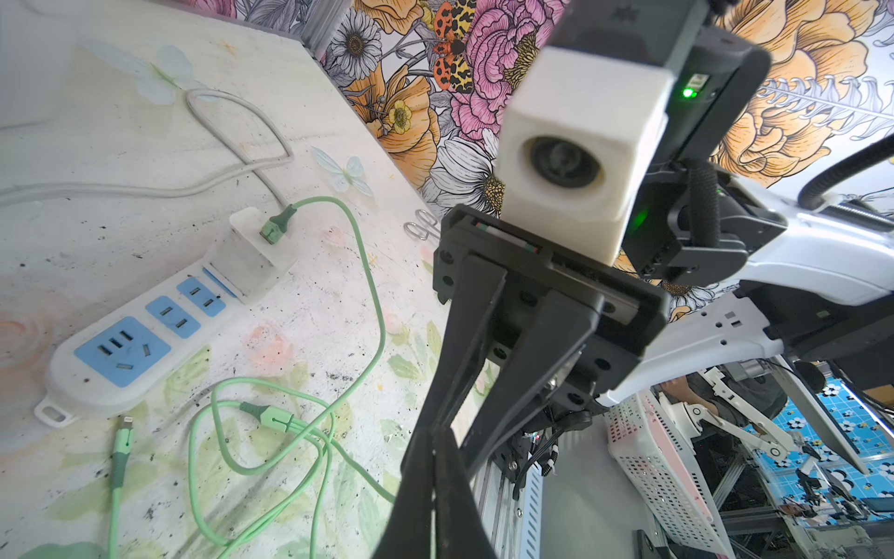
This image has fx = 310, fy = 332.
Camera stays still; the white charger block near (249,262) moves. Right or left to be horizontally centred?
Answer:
Right
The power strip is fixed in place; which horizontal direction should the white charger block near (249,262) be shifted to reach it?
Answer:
Left
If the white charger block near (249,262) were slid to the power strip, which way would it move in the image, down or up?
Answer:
Down
